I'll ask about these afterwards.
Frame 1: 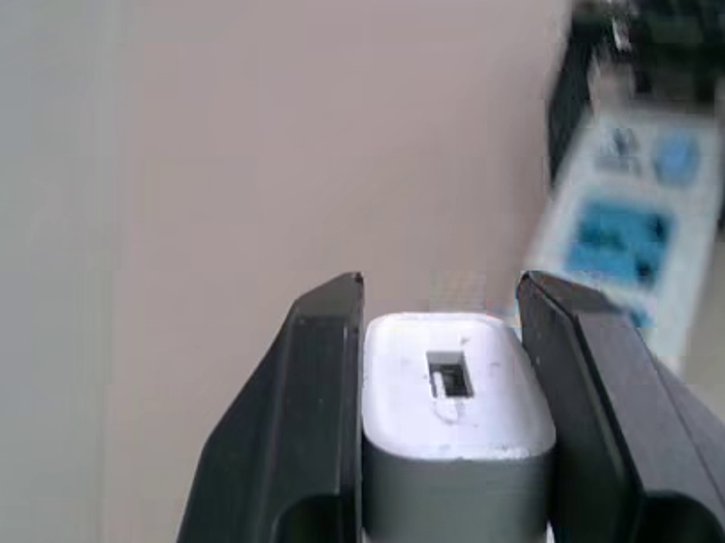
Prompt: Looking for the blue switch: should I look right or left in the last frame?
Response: Right

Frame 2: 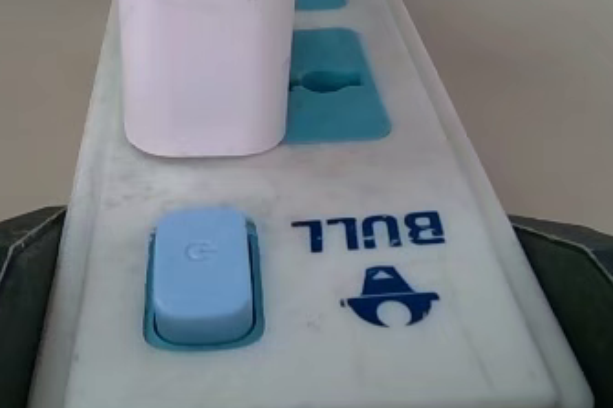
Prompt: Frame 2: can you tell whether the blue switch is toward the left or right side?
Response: Left

